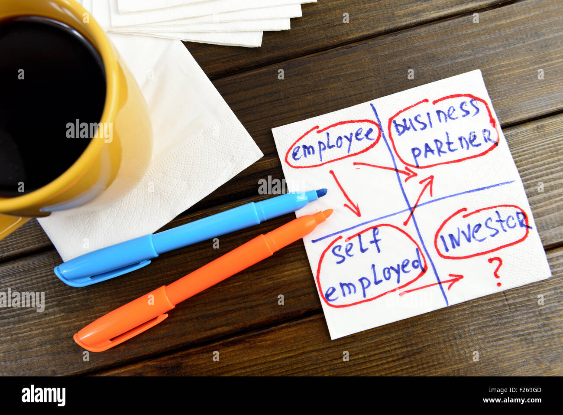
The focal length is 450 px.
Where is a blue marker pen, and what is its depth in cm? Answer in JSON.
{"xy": [176, 238], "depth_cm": 22.9}
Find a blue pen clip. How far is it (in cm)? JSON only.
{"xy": [101, 276], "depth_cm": 23.5}
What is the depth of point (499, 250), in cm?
23.3
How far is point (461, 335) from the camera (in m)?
0.229
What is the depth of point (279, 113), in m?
0.244
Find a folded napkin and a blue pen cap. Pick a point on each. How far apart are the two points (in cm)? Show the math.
Folded napkin: at (175, 154), depth ≈ 23.8 cm
Blue pen cap: at (107, 262), depth ≈ 22.8 cm
Difference in the image plane ≈ 6.4 cm
Depth difference = 23.8 − 22.8 = 1.0 cm
Straight-line distance = √(difference in the image plane² + depth difference²) = √(6.4² + 1.0²) = 6.5 cm
